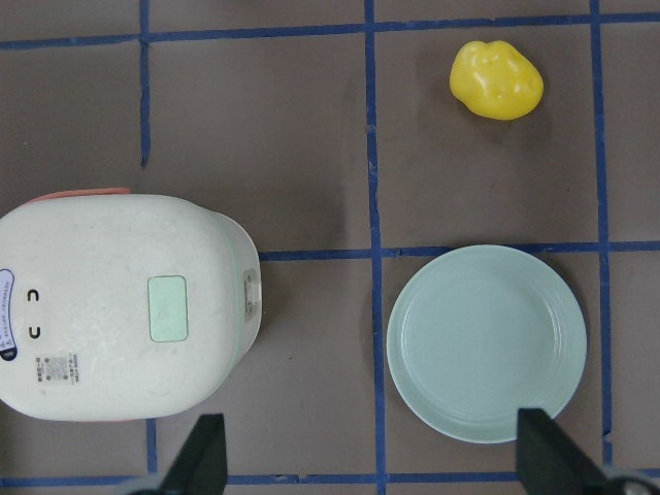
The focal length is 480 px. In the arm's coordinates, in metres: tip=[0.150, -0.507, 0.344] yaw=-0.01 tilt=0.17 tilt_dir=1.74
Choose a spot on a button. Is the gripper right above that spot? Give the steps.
Button: at (168, 298)
Going straight down, the gripper lands at: (356, 321)
Offset right in the picture ≈ -0.129 m
Offset up in the picture ≈ 0.036 m
Picture right, in the arm's axes = (cos(yaw), sin(yaw)) = (cos(-0.01), sin(-0.01)) = (1.000, -0.010)
Picture up, in the arm's axes = (-sin(yaw), cos(yaw)) = (0.010, 1.000)
Move = offset right × picture right + offset up × picture up = -0.129 × (1.000, -0.010) + 0.036 × (0.010, 1.000) = (-0.129, 0.037) m
New position = tip + move = (0.150, -0.507) + (-0.129, 0.037) = (0.021, -0.470) m
Length of the move = √((-0.129)² + 0.037²) = 0.134 m
Lined up (within 0.02 m)? 0.134 ≥ 0.02, so no
